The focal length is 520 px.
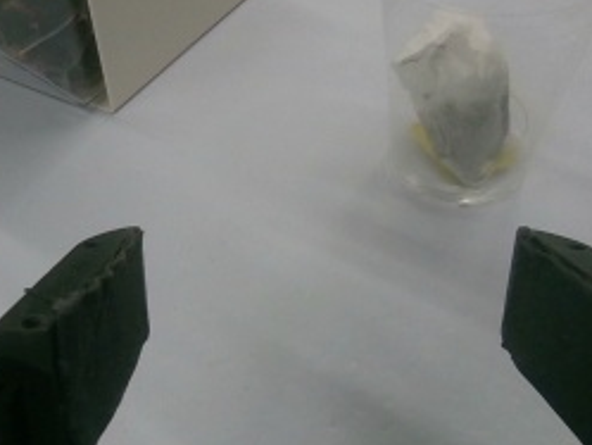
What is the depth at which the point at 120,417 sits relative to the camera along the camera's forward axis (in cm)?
14.5

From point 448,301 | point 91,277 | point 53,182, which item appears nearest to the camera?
point 91,277

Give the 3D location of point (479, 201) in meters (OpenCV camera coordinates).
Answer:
(0.063, -0.007, 0.181)

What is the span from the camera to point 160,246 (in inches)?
7.11

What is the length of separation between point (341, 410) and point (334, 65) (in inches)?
6.12

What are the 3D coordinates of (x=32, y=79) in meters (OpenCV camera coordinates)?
(-0.113, -0.061, 0.215)

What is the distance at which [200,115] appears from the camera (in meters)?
0.223

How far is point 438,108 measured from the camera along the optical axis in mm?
156

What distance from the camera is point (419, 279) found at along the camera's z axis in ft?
0.542

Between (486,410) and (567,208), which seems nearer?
(486,410)

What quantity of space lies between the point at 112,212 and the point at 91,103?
0.219 ft

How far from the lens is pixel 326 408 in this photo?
143 millimetres

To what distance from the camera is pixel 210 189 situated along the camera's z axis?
196 mm

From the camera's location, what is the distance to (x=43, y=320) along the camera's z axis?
6.6 centimetres

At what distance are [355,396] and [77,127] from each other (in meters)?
0.165

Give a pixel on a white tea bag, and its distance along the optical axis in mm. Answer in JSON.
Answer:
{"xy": [457, 96], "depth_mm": 151}

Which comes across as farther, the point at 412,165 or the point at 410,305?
the point at 412,165
